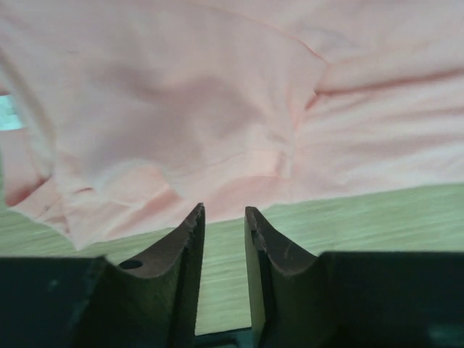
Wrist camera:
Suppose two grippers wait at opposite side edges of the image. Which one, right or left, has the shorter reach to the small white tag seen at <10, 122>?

Left.

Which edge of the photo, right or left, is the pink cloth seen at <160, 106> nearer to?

Left.

